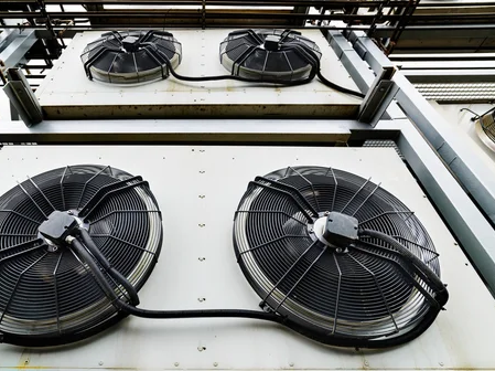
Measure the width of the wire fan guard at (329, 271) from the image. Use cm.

88 cm

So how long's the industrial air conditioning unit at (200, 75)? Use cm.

207 cm

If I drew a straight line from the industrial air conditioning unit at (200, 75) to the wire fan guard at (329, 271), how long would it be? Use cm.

167 cm

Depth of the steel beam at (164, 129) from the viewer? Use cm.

202 cm

